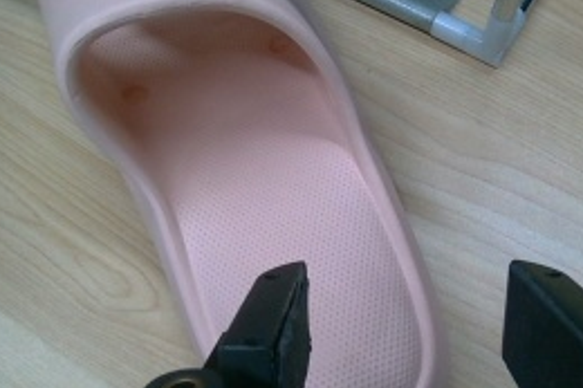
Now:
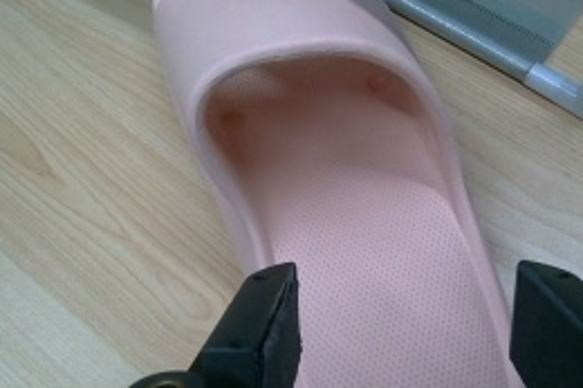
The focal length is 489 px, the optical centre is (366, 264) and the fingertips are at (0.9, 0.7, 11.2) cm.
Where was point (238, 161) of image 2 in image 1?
[137, 133]
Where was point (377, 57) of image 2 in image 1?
[247, 8]
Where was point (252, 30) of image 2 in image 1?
out of view
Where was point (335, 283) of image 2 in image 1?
[245, 248]
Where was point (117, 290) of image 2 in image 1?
[34, 276]
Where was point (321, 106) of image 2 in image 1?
[222, 72]
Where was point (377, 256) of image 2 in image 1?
[285, 217]
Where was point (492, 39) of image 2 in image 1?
out of view
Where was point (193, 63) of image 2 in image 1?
[59, 27]
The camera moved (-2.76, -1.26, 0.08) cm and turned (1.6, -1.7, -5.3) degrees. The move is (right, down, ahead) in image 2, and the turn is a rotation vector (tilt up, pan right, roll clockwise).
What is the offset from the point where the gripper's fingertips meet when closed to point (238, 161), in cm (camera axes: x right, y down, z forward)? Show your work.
Match in image 1: (137, 133)
Lens distortion: small
Without the rotation = (137, 133) rotated by (-1.6, 1.7, 5.3) degrees = (168, 130)
Shift in x = 168 − 238 = -70 px
Pixels from centre = 168 − 366 = -198 px
Depth = (focal length × move right − pixels from centre × move ahead) ÷ shift = (489 × (-2.76) − (-198) × 0.08) ÷ (-70) = (-1349.64 − (-15.84)) ÷ (-70) = -1333.8 ÷ (-70) = 19.1 cm
Right of the camera = (x − centre x) × depth ÷ focal length = (238 − 366) × 19.1 ÷ 489 = -5.0 cm
Down from the camera = (y − centre y) × depth ÷ focal length = (161 − 264) × 19.1 ÷ 489 = -4.0 cm
From the fingertips = (right, down, depth) − fingertips = (-5.0, -4.0, 19.1) − (0.9, 0.7, 11.2) = (-5.9, -4.7, 7.9) cm
Between the fingers? no
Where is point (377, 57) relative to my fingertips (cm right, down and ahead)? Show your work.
Match in image 1: (247, 8)
Lens distortion: small
Without the rotation = (247, 8) rotated by (-1.6, 1.7, 5.3) degrees = (287, 18)
Shift in x = 287 − 377 = -90 px
Pixels from centre = 287 − 366 = -79 px
Depth = (focal length × move right − pixels from centre × move ahead) ÷ shift = (489 × (-2.76) − (-79) × 0.08) ÷ (-90) = (-1349.64 − (-6.32)) ÷ (-90) = -1343.32 ÷ (-90) = 14.9 cm
Right of the camera = (x − centre x) × depth ÷ focal length = (377 − 366) × 14.9 ÷ 489 = 0.3 cm
Down from the camera = (y − centre y) × depth ÷ focal length = (57 − 264) × 14.9 ÷ 489 = -6.3 cm
From the fingertips = (right, down, depth) − fingertips = (0.3, -6.3, 14.9) − (0.9, 0.7, 11.2) = (-0.6, -7.0, 3.7) cm
Between the fingers? no
